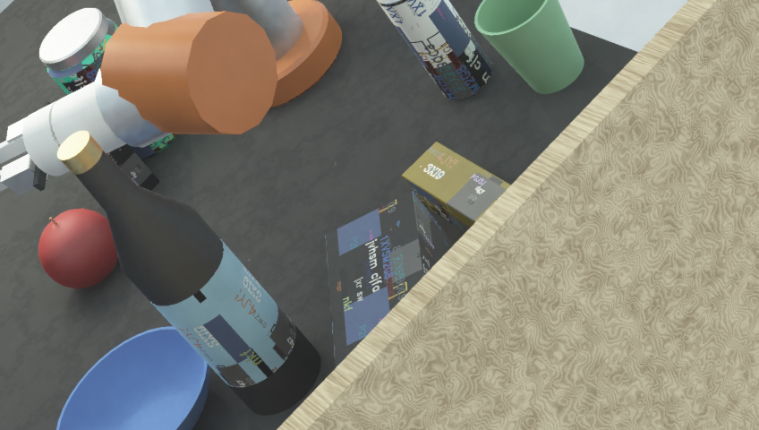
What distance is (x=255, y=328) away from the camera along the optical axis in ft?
5.157

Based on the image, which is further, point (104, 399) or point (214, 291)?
point (104, 399)

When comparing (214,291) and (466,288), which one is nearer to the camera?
(466,288)

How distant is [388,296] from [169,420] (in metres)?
0.298

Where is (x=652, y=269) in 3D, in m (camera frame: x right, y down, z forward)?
(0.171, 0.034, 1.205)

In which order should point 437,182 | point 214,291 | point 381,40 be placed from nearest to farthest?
point 214,291, point 437,182, point 381,40

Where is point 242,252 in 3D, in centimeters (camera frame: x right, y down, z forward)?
(-12.9, 3.5, 180.8)

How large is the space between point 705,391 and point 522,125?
49.6 cm

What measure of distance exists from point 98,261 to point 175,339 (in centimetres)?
18.7

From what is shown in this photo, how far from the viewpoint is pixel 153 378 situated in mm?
1731

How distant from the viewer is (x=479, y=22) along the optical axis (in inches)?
66.89

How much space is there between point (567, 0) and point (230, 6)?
5.037 feet

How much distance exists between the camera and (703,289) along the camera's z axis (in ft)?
4.048

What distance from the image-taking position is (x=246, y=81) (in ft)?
5.120

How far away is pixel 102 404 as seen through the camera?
68.12 inches

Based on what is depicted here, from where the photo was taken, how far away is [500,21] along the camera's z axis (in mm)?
1724

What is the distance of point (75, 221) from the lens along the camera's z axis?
186.6 centimetres
